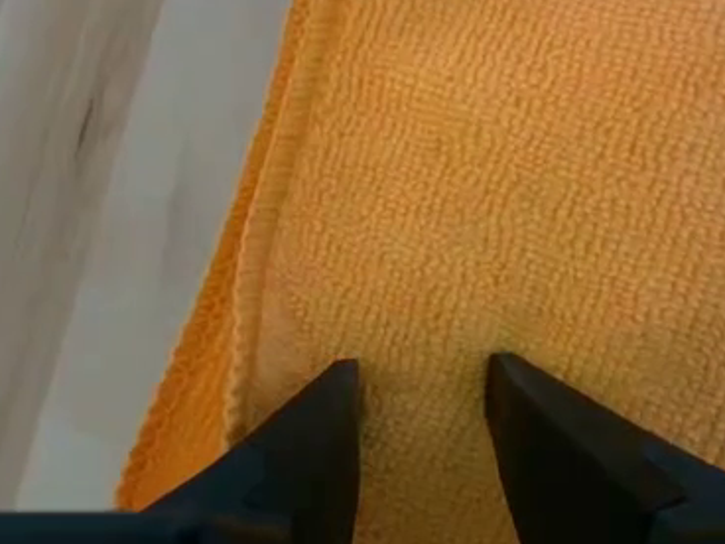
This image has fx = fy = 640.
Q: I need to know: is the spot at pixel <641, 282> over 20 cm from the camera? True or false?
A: False
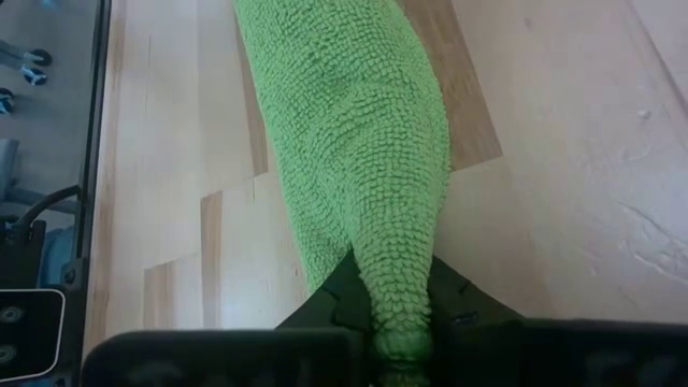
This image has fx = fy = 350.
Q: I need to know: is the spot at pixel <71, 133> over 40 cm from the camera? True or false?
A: False
